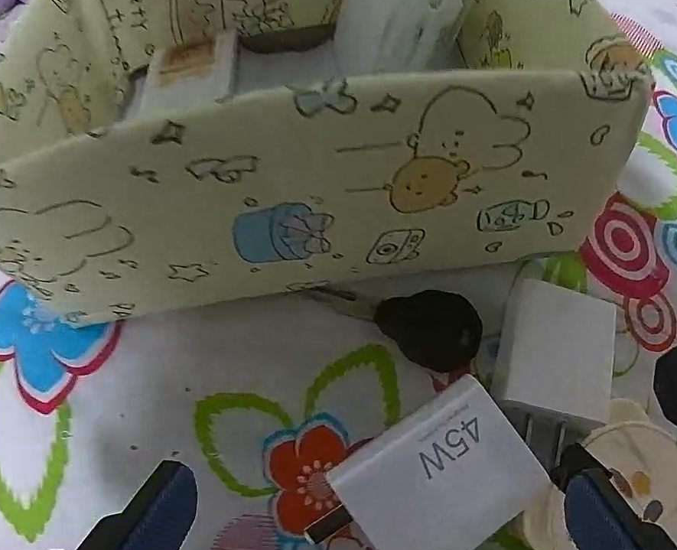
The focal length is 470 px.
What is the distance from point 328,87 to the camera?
0.090 metres

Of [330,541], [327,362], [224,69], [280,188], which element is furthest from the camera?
[224,69]

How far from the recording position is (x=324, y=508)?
14.5cm

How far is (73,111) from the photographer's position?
0.527 feet

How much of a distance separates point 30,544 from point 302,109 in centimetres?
18.9

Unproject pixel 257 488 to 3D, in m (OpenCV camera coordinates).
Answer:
(-0.029, 0.073, 0.148)

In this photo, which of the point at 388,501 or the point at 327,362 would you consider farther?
the point at 327,362

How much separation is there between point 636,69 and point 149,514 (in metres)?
0.159

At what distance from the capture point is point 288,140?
0.097 meters

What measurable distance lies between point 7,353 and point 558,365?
0.226 meters

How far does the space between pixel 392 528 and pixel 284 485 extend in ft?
0.146

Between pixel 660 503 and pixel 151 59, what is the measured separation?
0.310 metres

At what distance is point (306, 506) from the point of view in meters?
0.145

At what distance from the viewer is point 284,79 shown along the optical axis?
0.222m

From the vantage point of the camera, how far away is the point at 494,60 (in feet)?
0.575

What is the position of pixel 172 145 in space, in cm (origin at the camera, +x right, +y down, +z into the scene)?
(-3.5, -2.8, 9.3)

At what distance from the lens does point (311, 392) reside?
0.163 m

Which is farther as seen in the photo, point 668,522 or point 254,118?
point 668,522

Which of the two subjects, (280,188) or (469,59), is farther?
(469,59)

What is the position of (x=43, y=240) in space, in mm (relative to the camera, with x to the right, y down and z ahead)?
(-82, -12, 113)

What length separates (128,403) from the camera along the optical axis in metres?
0.162

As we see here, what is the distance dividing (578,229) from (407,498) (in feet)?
0.354

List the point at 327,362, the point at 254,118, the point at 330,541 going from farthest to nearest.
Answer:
the point at 327,362, the point at 330,541, the point at 254,118
